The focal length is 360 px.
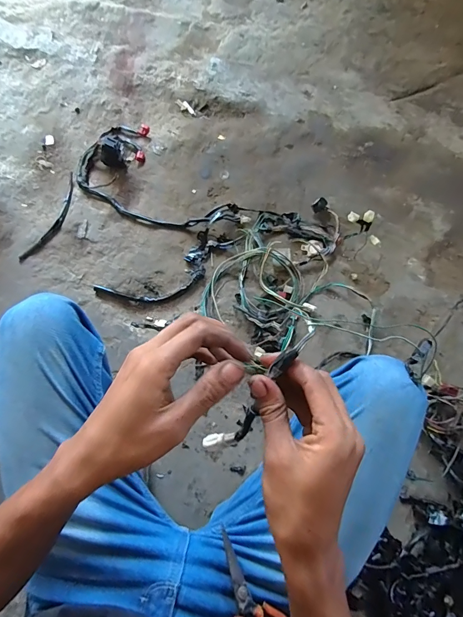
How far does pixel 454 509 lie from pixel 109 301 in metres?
0.838

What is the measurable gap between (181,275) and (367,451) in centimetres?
59.5

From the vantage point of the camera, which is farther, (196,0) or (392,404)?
(196,0)

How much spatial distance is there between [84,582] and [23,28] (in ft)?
4.958

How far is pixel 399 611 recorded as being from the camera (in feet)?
2.055

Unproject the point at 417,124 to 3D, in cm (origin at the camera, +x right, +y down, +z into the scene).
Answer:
(52.2, -51.8, 100.3)

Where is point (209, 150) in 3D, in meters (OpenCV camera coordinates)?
(-0.062, -0.446, 0.999)

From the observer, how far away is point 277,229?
35.78 inches

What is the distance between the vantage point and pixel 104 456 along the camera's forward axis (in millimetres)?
253

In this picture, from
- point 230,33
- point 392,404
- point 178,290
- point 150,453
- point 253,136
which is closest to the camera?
point 150,453

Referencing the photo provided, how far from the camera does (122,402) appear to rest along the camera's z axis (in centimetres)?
25.6

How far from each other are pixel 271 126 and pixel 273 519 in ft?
3.317

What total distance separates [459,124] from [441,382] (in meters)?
0.739

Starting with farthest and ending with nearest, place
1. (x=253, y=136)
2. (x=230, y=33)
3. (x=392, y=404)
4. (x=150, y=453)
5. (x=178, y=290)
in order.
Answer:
(x=230, y=33)
(x=253, y=136)
(x=178, y=290)
(x=392, y=404)
(x=150, y=453)

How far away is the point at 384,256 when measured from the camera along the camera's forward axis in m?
0.884

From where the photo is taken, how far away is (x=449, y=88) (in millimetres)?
1039

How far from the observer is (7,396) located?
43.6 cm

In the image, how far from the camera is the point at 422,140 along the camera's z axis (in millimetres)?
987

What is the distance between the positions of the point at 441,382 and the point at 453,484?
197 millimetres

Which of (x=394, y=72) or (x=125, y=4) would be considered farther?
(x=125, y=4)

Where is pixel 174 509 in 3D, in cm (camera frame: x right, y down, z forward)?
(-11.3, 39.2, 69.4)

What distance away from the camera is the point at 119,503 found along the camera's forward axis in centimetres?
45.1
